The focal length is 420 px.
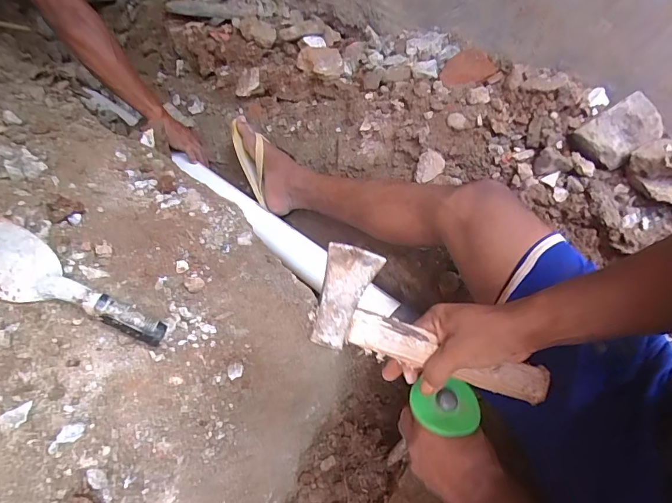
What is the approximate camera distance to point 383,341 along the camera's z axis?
41.5 cm

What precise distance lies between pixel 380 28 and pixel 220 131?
500 millimetres

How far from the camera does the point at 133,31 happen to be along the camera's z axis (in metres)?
1.15

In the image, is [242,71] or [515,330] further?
[242,71]

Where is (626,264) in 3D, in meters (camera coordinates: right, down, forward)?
(0.268, 0.012, 0.397)

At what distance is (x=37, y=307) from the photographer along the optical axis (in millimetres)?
486

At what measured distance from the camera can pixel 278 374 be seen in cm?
60.0

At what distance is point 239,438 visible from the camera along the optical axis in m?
0.52

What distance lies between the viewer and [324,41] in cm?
107.7

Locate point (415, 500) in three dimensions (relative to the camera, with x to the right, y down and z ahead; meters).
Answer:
(0.101, 0.318, 0.537)

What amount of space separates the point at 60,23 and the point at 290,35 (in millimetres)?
516

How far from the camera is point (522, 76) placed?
0.82 m

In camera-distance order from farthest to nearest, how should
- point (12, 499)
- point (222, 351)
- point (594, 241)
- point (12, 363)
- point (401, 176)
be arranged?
point (401, 176) > point (594, 241) > point (222, 351) > point (12, 363) > point (12, 499)

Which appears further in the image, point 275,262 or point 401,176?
point 401,176

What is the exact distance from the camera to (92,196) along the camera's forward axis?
24.68 inches

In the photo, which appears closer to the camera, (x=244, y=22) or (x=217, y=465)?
(x=217, y=465)

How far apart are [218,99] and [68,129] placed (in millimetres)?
440

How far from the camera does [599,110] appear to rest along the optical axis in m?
0.80

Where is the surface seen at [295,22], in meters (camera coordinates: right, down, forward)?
(-0.120, -0.669, 1.221)

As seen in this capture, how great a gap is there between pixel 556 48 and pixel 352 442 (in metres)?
0.82

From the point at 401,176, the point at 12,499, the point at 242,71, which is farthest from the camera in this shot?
the point at 242,71

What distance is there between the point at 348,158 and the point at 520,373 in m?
0.58

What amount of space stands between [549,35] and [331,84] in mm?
450
